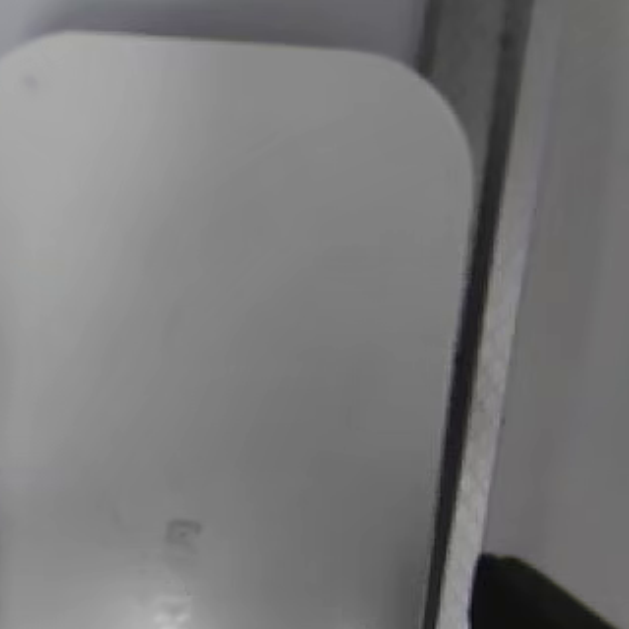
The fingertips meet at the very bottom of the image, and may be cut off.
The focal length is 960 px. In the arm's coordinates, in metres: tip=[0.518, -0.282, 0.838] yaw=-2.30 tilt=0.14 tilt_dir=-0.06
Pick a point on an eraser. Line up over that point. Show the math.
Eraser: pixel (203, 519)
Going straight down, the gripper lands at: (189, 600)
Gap right in the image: about 0.002 m
Gap up in the image: about 0.011 m
Image right, in the arm's axes = (cos(yaw), sin(yaw)) = (cos(-2.30), sin(-2.30)) = (-0.666, -0.746)
Image up, in the arm's axes = (-sin(yaw), cos(yaw)) = (0.746, -0.666)
Move = gap right * image right + gap up * image up = 0.002 * (-0.666, -0.746) + 0.011 * (0.746, -0.666) = (0.007, -0.009) m
Goal = tip + move = (0.518, -0.282) + (0.007, -0.009) = (0.525, -0.291) m
Distance to move = sqrt(0.007^2 + (-0.009)^2) = 0.011 m
Lined up before moving (within 0.02 m)? 0.011 < 0.02, so yes
